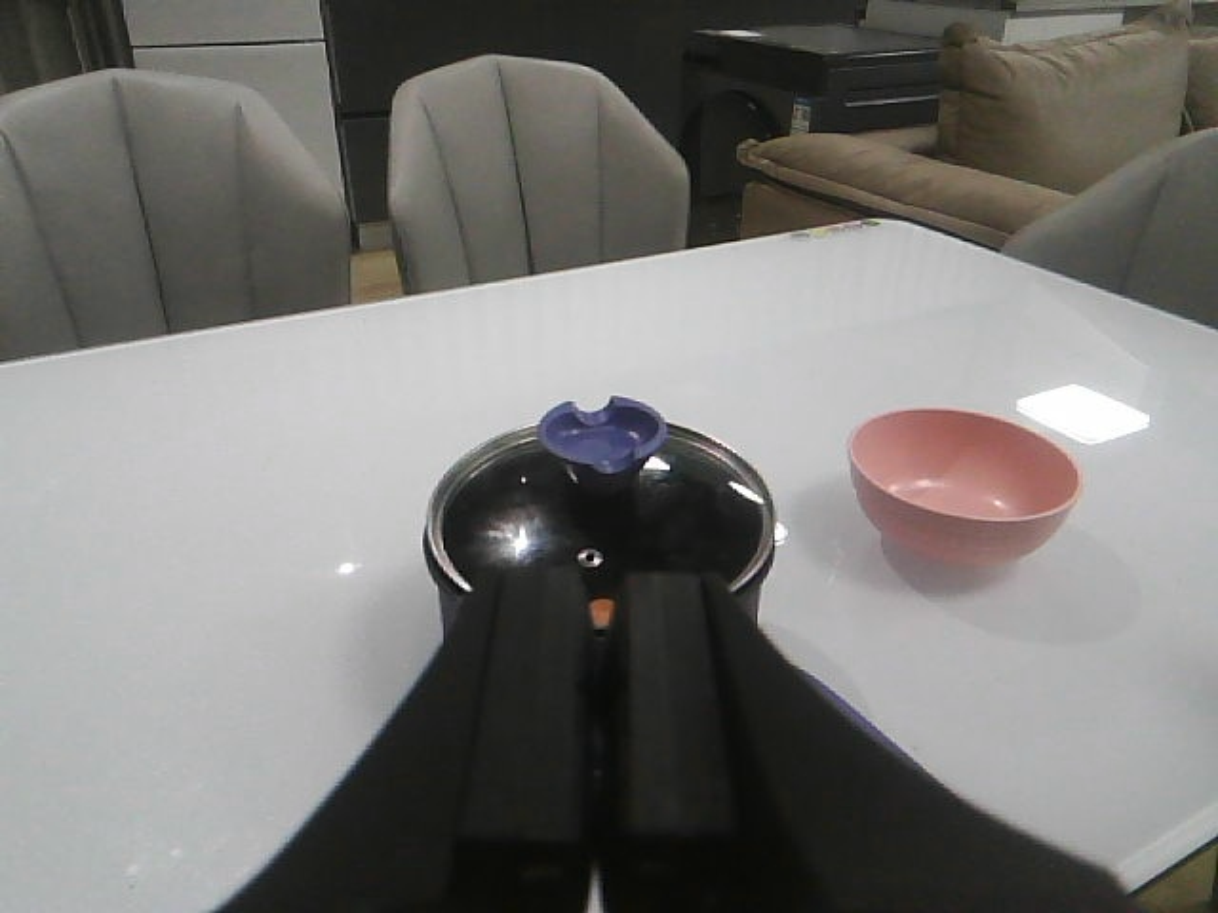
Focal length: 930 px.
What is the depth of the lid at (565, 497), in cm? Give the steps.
Physical size ≈ 16.6 cm
Edge pixels: (432, 497), (769, 497)
Apparent size = 769 - 432 = 337 px
Distance = focal length · physical size / apparent size = 930 · 16.6 / 337 = 45.8 cm
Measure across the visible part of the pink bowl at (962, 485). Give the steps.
Physical size ≈ 12.7 cm
Edge pixels: (855, 486), (1080, 486)
Apparent size = 1080 - 855 = 225 px
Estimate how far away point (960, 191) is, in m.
1.506
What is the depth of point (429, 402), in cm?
75.1
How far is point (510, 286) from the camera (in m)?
0.988
